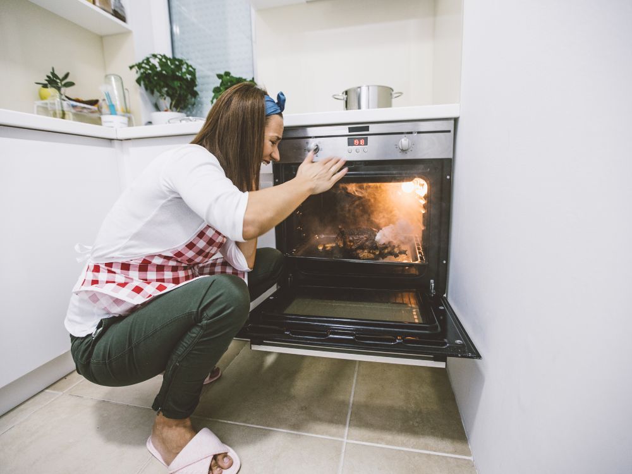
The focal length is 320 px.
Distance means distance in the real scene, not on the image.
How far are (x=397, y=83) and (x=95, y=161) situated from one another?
1.38 metres

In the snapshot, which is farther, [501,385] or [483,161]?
[483,161]

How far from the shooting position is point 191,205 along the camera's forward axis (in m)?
0.70

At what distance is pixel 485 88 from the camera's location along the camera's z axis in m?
0.80

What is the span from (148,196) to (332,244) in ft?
2.33

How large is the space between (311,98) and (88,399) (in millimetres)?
1600

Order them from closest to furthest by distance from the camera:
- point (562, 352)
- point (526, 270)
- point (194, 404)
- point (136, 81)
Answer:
point (562, 352) → point (526, 270) → point (194, 404) → point (136, 81)

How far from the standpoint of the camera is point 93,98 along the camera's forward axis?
186cm

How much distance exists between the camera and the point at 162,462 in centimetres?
87

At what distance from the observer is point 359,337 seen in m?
0.91

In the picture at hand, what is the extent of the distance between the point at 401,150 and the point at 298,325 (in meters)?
0.65

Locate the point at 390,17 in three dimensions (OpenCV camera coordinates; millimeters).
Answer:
(357, -1046, 1536)

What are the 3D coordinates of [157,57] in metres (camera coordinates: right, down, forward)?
(-0.89, -1.01, 1.82)

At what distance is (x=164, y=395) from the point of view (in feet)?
2.79

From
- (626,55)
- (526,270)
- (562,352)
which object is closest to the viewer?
(626,55)

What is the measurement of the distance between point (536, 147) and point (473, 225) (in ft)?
1.21

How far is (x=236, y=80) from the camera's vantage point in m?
1.69

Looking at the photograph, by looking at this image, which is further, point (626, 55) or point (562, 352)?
point (562, 352)

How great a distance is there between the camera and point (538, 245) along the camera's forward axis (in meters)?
0.54

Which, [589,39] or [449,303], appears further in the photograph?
[449,303]

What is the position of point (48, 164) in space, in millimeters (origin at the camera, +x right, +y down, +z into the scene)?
(-904, -245, 1092)

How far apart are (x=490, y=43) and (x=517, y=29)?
0.16m

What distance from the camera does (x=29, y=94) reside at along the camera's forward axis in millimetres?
1525
